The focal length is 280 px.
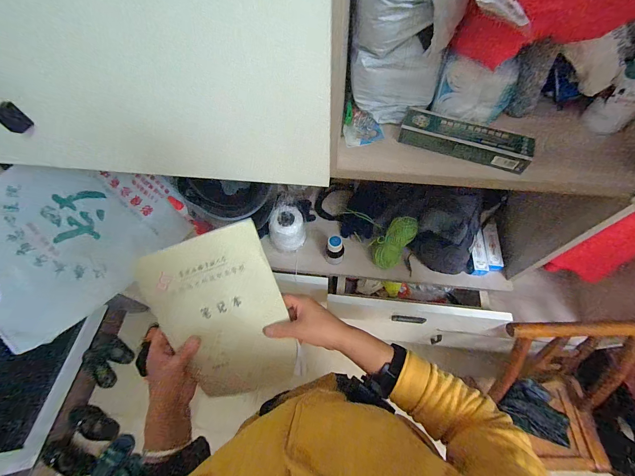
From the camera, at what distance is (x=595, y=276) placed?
910 millimetres

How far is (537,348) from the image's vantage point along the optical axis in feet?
2.71

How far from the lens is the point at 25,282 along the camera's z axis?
0.56m

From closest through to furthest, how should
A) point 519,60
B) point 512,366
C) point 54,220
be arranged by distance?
1. point 519,60
2. point 54,220
3. point 512,366

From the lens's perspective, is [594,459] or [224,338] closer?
[224,338]

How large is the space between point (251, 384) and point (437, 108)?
1.619 ft

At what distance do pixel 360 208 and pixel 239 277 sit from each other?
0.36 meters

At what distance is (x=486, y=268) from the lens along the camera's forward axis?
23.91 inches

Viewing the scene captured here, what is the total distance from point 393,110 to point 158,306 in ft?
1.44

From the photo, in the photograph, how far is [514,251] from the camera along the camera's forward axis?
1.958 ft

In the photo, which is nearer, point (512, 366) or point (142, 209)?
point (142, 209)

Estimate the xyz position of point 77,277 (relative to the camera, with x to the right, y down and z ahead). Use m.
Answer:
(-0.485, 0.080, 0.573)

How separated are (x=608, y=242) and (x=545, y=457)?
0.72m

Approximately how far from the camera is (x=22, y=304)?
1.842 ft

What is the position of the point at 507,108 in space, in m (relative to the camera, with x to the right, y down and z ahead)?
(0.268, -0.182, 0.400)

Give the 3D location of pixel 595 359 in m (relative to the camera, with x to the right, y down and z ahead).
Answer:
(0.903, 0.395, 0.920)

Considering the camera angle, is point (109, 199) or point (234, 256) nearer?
point (234, 256)

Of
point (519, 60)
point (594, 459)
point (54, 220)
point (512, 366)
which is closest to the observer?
point (519, 60)

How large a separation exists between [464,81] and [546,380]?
1102mm

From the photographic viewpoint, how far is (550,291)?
40.11 inches

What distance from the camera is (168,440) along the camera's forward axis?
0.41 m

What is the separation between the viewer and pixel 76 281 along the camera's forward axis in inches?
22.55

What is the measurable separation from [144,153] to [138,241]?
0.20 meters
